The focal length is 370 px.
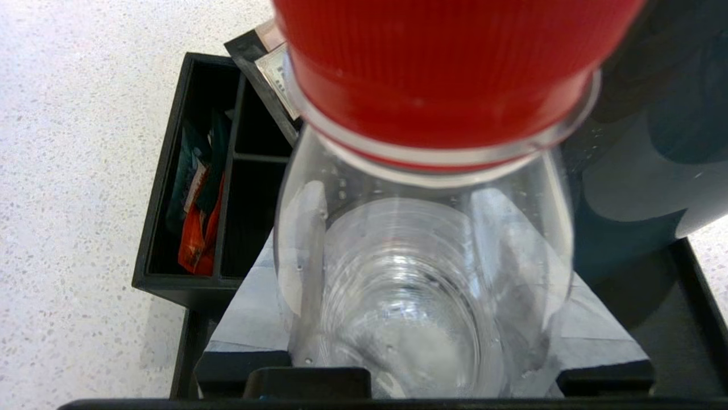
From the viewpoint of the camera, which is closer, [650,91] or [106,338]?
[650,91]

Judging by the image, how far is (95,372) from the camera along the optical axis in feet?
0.87

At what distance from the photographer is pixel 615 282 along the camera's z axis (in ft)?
0.89

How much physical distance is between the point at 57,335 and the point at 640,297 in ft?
1.42

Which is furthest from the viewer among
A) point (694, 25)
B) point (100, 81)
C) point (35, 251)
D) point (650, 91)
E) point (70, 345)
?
point (100, 81)

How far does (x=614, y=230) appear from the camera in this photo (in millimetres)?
196

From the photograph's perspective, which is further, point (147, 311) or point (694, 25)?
point (147, 311)

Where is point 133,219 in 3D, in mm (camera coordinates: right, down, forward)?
(-202, 9, 321)

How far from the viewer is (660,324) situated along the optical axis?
0.26 meters

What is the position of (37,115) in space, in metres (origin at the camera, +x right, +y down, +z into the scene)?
(-0.345, -0.097, 0.387)

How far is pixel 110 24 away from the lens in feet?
1.48

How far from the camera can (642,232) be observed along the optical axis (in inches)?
7.59

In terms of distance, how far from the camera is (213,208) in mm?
232

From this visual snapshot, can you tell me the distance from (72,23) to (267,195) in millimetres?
410

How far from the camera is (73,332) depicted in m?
0.28

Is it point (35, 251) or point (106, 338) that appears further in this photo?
point (35, 251)

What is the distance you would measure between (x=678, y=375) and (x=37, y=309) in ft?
1.53

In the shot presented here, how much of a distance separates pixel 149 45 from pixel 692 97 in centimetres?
49.7

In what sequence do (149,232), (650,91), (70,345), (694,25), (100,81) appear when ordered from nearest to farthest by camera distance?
(694,25)
(650,91)
(149,232)
(70,345)
(100,81)

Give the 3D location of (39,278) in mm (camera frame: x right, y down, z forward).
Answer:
(-267, 57, 301)

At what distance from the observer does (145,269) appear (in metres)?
0.19

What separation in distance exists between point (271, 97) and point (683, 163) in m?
0.24

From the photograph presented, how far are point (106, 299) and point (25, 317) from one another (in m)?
0.06
